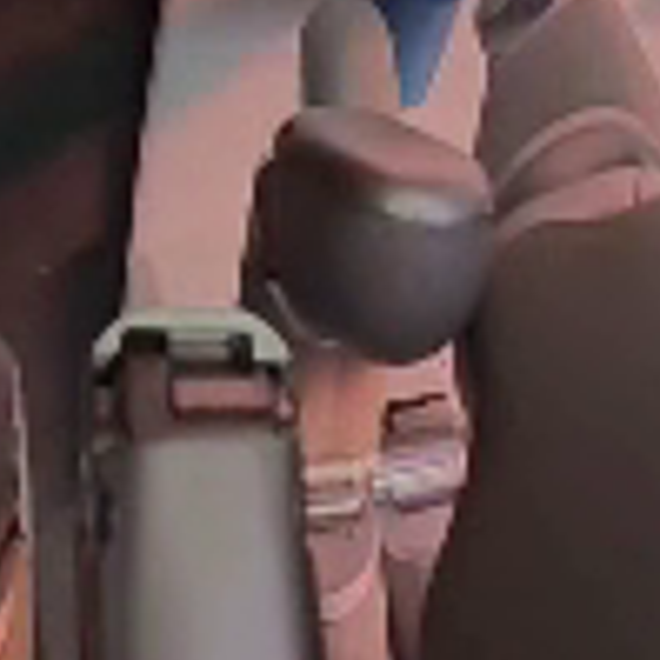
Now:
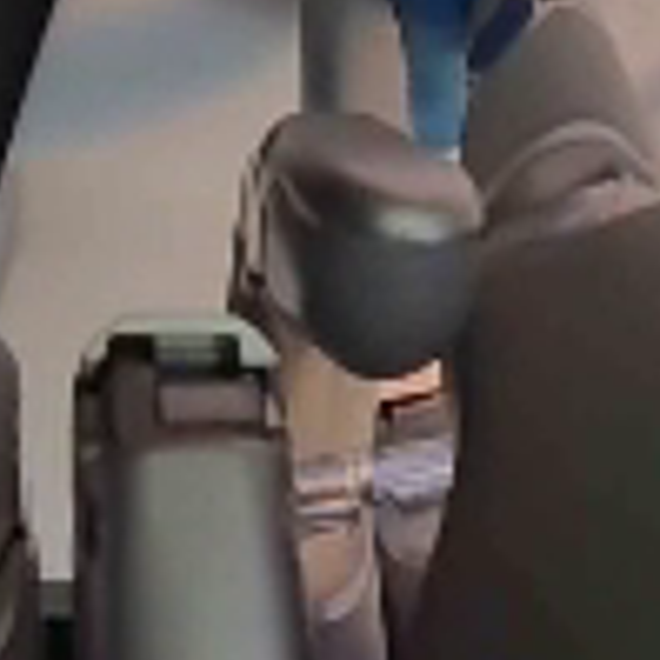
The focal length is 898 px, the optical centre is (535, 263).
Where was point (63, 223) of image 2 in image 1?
[184, 279]
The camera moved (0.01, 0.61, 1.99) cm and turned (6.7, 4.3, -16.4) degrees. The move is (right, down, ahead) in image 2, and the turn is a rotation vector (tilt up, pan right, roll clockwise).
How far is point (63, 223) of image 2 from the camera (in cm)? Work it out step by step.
Match in image 1: (184, 279)
Lens distortion: too large to triangulate
Depth by eye ~ 14.7 cm
